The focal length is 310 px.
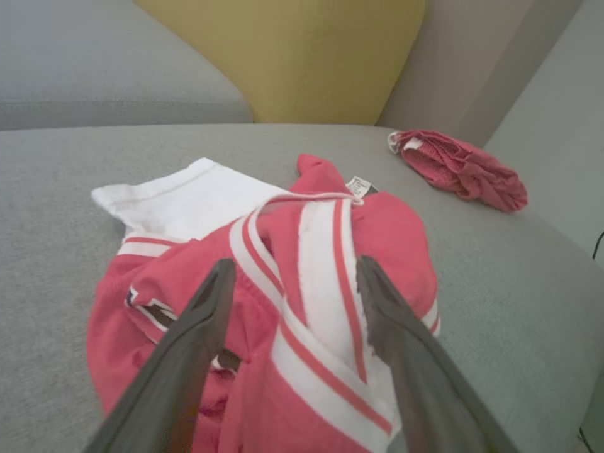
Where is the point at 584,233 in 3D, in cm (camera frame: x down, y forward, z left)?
(1.5, 71.2, -66.2)

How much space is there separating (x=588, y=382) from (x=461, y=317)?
0.135m

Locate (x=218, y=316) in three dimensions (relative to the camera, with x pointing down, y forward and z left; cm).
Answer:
(2.4, 8.2, 2.3)

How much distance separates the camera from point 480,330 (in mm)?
254

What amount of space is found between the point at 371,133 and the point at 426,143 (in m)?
0.135

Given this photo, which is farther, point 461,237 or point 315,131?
point 315,131

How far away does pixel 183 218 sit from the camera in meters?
0.228

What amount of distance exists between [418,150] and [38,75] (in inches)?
21.59

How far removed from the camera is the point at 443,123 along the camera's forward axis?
0.724m

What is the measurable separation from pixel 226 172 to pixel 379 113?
0.611m

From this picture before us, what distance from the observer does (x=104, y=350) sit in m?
0.135

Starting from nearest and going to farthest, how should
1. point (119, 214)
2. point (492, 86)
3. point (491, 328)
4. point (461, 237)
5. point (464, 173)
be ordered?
1. point (119, 214)
2. point (491, 328)
3. point (461, 237)
4. point (464, 173)
5. point (492, 86)

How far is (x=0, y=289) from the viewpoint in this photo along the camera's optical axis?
0.509 ft

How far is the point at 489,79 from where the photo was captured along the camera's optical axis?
64.4 centimetres

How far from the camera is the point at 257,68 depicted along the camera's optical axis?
2.147 feet

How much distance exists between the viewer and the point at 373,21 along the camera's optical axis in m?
0.583

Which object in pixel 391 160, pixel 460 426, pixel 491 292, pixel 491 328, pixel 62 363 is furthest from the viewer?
pixel 391 160

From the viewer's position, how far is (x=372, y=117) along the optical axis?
77.8 centimetres

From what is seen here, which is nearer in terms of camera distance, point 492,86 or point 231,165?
point 231,165

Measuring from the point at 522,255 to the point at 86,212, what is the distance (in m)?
0.456

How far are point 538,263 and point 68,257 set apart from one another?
474mm

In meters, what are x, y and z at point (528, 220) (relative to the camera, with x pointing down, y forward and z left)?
(-0.009, 0.470, -0.345)

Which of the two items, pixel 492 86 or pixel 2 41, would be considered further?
pixel 492 86
